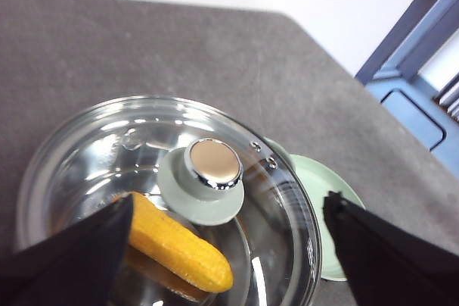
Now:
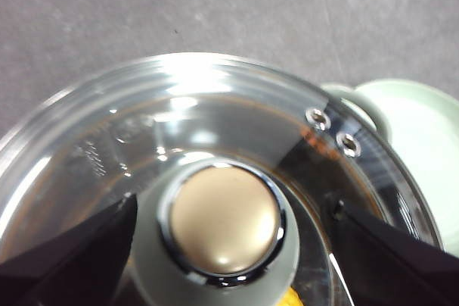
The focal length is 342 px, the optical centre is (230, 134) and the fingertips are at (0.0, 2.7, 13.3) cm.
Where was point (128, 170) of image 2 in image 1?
[121, 171]
